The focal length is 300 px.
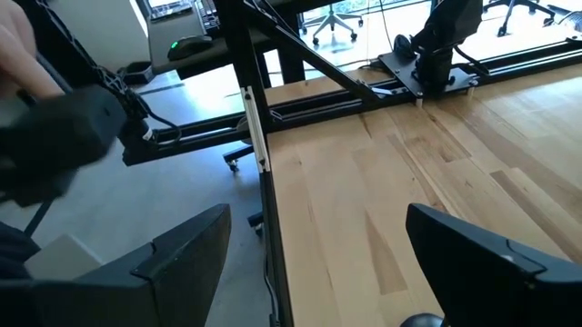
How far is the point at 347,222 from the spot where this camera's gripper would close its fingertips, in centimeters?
31.0

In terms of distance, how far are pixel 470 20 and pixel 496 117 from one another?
0.173 meters

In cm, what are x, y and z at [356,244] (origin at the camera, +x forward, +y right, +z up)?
(37.9, 7.6, -10.4)

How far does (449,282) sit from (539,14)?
12.314 ft

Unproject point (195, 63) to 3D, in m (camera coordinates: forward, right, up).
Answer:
(0.798, -0.274, 0.275)

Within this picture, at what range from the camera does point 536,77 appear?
22.99 inches

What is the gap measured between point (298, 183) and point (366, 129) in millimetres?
175

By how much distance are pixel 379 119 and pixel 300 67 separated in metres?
0.404

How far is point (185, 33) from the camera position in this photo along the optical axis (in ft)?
3.063

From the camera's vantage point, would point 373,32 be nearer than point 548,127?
No

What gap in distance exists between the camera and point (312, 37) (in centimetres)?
327.4

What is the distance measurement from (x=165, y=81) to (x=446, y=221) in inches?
131.75

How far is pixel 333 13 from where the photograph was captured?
10.784 feet

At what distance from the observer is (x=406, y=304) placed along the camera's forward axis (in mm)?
316

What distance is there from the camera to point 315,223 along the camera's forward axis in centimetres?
41.3

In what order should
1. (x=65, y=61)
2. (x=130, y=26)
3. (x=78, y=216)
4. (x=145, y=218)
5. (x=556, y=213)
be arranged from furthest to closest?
(x=130, y=26), (x=78, y=216), (x=145, y=218), (x=65, y=61), (x=556, y=213)

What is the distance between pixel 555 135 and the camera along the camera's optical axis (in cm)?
46.3

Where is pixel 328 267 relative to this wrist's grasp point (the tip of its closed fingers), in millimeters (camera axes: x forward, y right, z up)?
(254, 29, -109)

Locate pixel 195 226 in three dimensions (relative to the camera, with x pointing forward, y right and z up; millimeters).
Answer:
(84, -29, -18)

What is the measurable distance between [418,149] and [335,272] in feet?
0.850

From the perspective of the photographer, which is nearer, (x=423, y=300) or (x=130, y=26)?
(x=423, y=300)

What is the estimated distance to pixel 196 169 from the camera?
1.887 metres

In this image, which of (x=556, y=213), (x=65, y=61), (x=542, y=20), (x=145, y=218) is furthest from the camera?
(x=542, y=20)

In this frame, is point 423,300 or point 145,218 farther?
point 145,218

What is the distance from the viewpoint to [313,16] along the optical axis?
341.8 centimetres

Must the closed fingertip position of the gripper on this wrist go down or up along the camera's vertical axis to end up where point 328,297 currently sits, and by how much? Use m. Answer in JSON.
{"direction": "down", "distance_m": 0.134}

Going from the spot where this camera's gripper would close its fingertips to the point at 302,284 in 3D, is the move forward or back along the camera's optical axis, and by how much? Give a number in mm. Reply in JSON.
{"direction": "forward", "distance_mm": 242}
